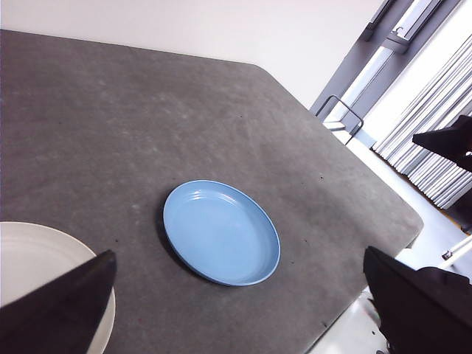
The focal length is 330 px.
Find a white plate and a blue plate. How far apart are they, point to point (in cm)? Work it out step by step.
White plate: at (37, 266), depth ≈ 37.8 cm
Blue plate: at (222, 232), depth ≈ 53.9 cm
Gap across the image ≈ 19.9 cm
Depth gap = 53.9 − 37.8 = 16.1 cm
Straight-line distance = √(gap across the image² + depth gap²) = √(19.9² + 16.1²) = 25.6 cm
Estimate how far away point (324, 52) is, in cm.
150.5
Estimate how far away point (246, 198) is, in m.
0.605
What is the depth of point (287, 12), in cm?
114.2
